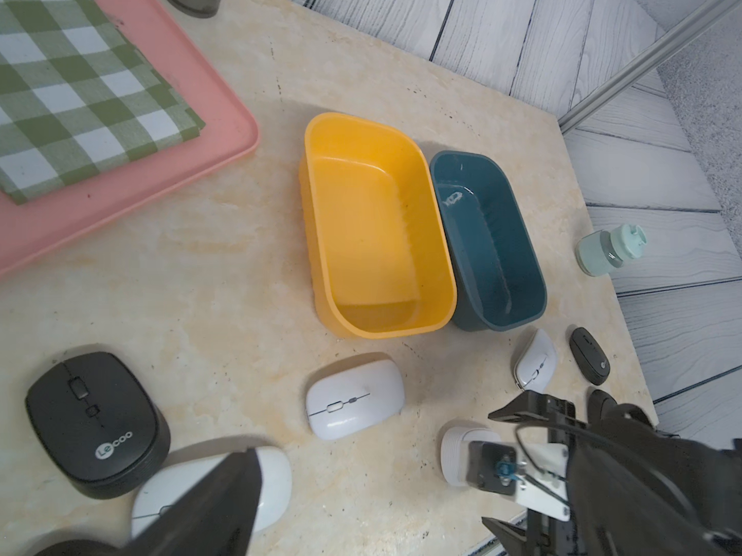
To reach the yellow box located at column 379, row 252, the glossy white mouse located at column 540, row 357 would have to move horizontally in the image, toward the left.
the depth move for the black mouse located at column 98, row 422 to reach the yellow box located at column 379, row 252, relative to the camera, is farther
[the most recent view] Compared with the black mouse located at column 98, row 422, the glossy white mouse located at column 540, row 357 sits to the right in the photo.
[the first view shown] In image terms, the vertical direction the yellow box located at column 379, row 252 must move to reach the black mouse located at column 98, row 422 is down.
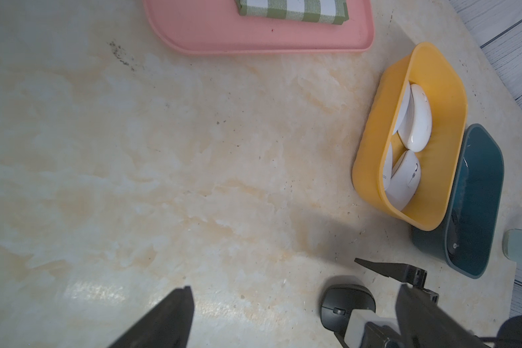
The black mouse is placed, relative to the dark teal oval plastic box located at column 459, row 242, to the left in this shot.
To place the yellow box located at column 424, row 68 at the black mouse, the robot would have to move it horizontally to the left in the image.
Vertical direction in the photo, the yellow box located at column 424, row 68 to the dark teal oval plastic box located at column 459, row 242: down.
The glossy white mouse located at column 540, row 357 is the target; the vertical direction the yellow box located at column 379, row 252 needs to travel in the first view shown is down.
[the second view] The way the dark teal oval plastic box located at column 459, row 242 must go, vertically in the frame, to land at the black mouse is down.
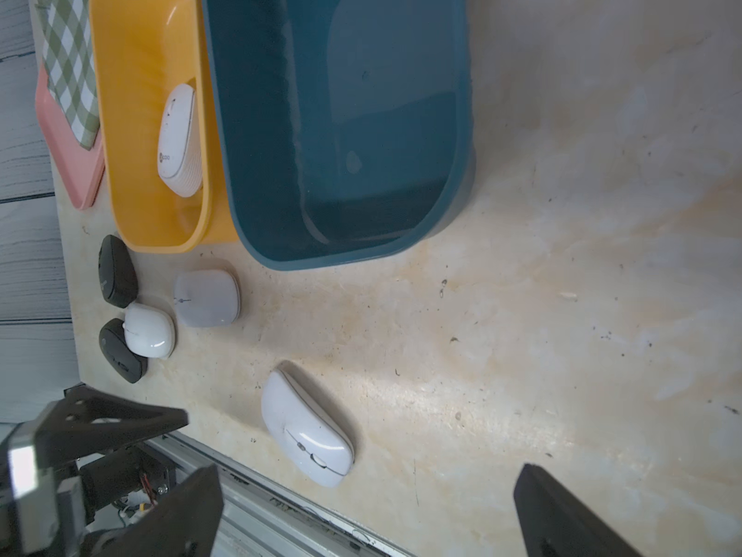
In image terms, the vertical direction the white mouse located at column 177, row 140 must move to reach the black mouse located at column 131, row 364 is down.
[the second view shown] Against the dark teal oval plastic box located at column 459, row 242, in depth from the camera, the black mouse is closer.
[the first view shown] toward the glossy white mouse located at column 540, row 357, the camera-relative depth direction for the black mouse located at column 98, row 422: farther
